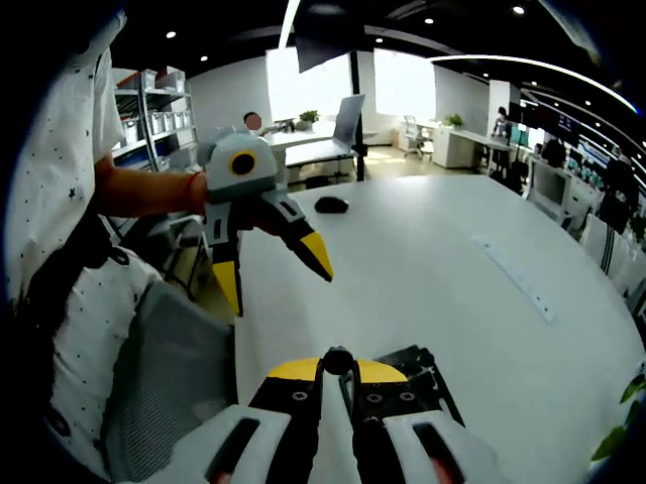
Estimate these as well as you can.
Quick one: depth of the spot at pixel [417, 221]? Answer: The camera is 0.56 metres from the spot at pixel [417, 221].
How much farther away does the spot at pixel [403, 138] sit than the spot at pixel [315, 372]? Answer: Roughly 3.85 metres farther from the camera.
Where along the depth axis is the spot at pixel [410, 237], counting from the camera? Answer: Depth: 0.50 metres.
